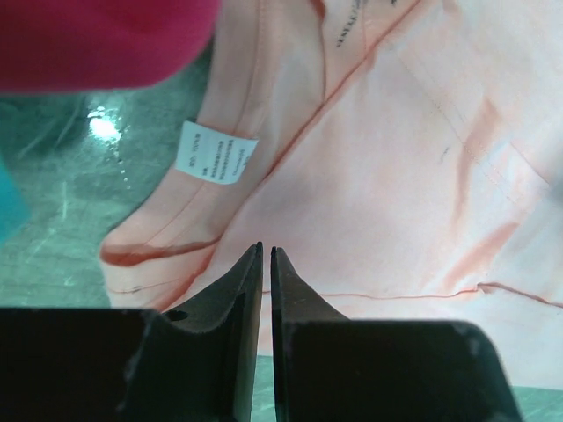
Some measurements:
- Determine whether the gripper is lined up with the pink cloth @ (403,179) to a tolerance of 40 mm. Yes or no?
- No.
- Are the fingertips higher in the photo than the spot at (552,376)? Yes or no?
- Yes.
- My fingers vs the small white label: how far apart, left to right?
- Left: 28 mm.
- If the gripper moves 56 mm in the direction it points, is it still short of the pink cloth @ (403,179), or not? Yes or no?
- Yes.
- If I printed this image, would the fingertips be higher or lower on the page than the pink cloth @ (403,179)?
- Lower.
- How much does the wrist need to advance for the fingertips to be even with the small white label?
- 49 mm.
